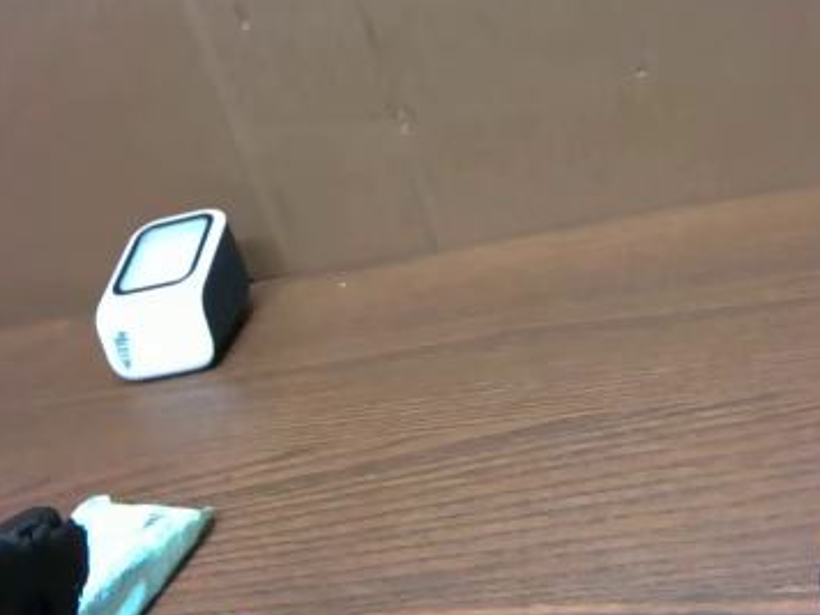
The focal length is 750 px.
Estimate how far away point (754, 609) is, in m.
0.28
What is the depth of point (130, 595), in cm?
34.7
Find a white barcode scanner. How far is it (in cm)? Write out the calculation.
Location: (176, 300)
Opposite edges: (98, 315), (248, 277)
Size in pixels = √((248 − 98)² + (315 − 277)²) = 155 px
Real size ≈ 12.0 cm
Depth = focal length × real size ÷ size in pixels = 750 × 12.0 ÷ 155 = 58.1 cm
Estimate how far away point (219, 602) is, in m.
0.35
